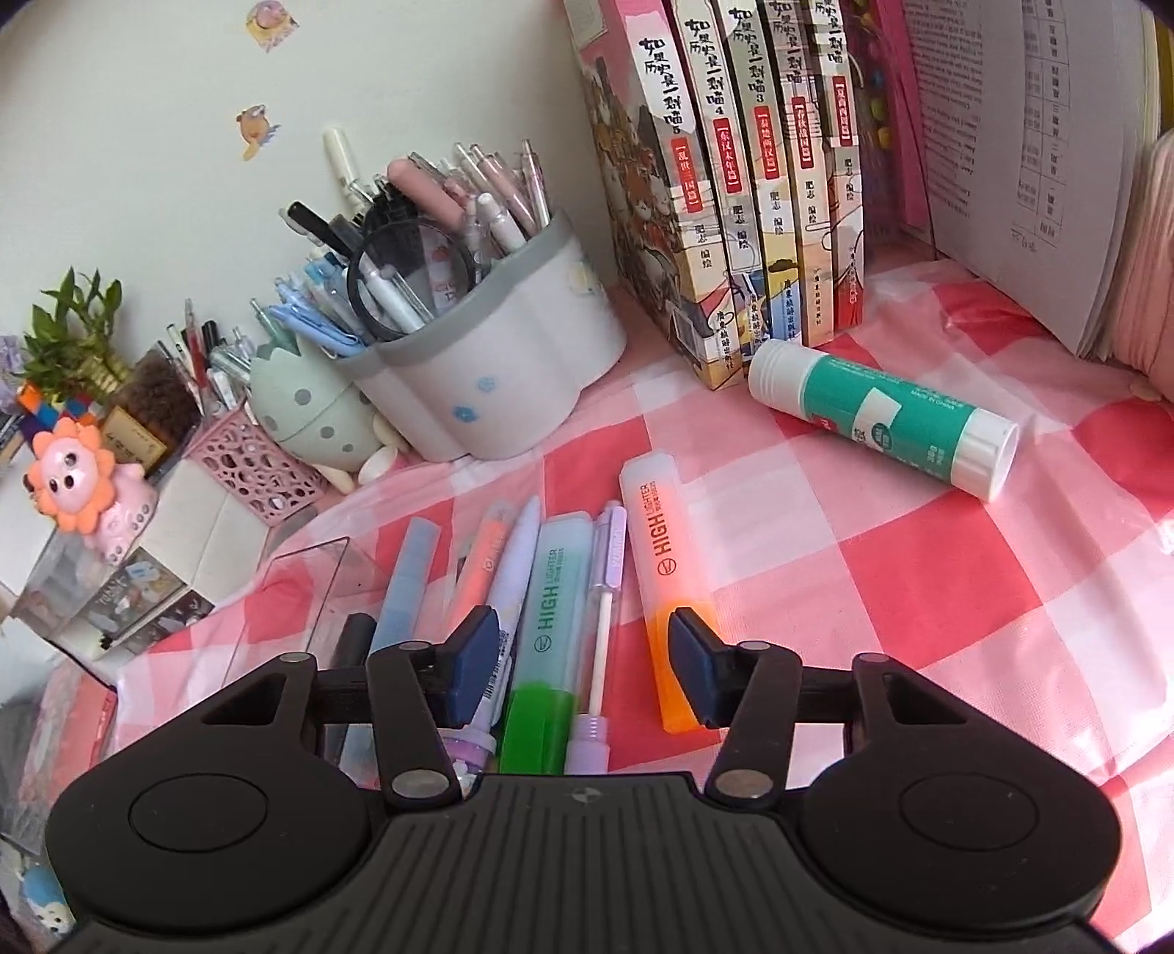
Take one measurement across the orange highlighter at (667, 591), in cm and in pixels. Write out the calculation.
Physical size: about 2.5 cm
Endpoints: (639, 597), (707, 585)
Size in pixels = sqrt((707 - 639)^2 + (597 - 585)^2) = 69 px
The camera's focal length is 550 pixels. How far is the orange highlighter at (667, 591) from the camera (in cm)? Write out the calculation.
Distance from the camera = focal length * physical size / size in pixels = 550 * 2.5 / 69 = 19.9 cm
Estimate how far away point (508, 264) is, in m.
0.24
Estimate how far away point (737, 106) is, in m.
0.17
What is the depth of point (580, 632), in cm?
19.6
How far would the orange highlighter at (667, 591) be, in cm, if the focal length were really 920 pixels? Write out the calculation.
Distance from the camera = focal length * physical size / size in pixels = 920 * 2.5 / 69 = 33.3 cm
